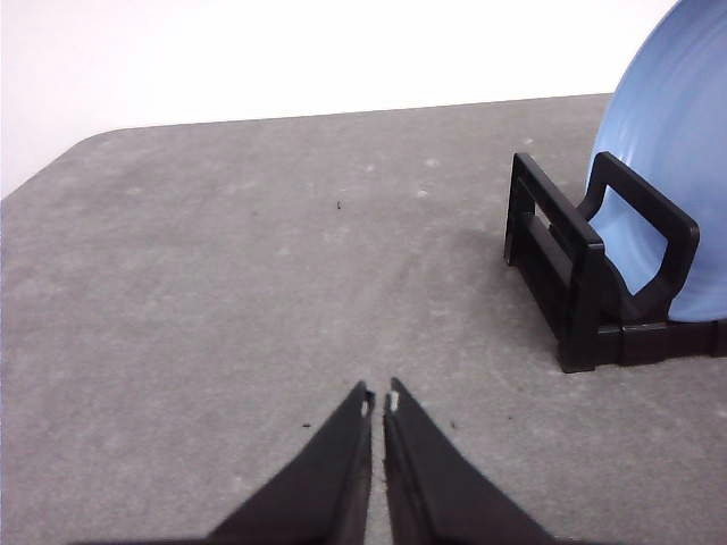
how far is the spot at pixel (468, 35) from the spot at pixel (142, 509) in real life 624 mm.
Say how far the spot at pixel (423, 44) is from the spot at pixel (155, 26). 334 mm.
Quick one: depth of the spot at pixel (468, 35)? 653 mm.
